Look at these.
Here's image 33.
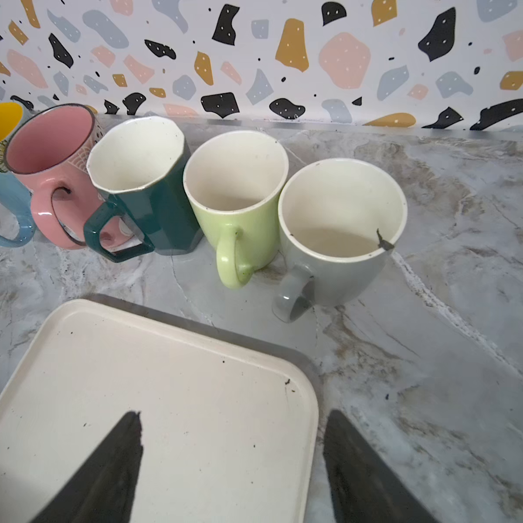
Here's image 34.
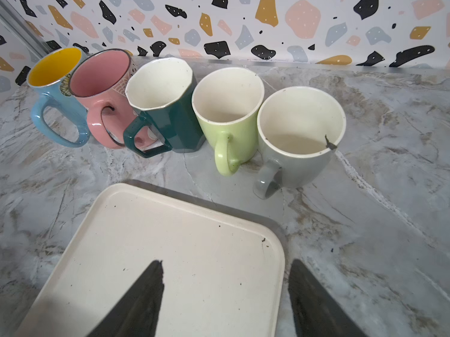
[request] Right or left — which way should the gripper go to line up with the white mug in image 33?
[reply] right
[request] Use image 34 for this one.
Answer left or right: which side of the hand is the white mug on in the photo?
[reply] right
